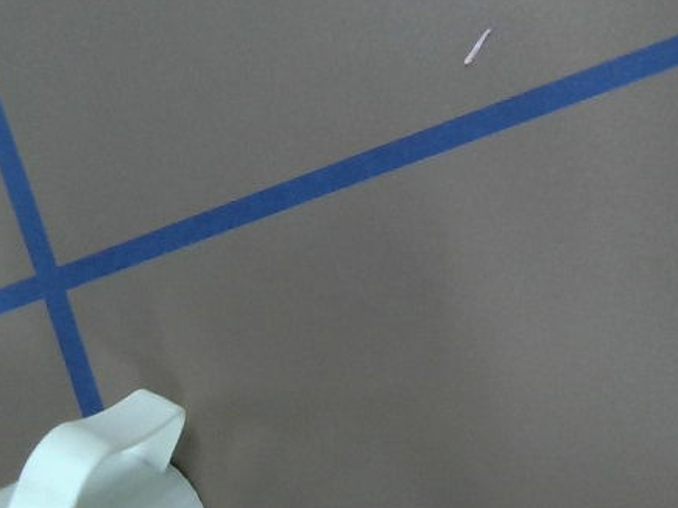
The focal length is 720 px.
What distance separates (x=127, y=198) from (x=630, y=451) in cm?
21.2

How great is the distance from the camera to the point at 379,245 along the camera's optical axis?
10.61 inches

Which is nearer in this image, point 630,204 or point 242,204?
point 630,204

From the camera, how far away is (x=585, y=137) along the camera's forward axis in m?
0.254

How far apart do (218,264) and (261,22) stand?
0.307 feet

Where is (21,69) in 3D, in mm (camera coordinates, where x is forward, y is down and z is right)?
(296, -74, -128)

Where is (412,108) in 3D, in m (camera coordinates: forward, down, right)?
(0.266, -0.054, 0.027)

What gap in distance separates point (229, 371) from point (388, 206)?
0.089 m

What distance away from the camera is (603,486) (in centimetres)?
25.5

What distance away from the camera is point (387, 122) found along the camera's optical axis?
10.55 inches

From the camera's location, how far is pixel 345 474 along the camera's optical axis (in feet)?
0.900

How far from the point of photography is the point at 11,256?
0.979 ft

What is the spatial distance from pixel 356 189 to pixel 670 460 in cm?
15.0

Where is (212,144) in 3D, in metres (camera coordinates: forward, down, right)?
(0.281, -0.042, -0.049)

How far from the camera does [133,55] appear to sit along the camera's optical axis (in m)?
0.287

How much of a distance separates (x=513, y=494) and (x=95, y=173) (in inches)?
8.00

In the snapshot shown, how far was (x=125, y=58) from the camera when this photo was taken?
0.943 ft

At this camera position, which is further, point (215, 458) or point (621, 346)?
point (215, 458)

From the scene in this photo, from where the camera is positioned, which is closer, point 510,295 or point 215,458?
point 510,295

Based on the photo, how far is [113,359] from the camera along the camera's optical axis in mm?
292

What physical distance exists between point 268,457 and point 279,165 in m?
0.113
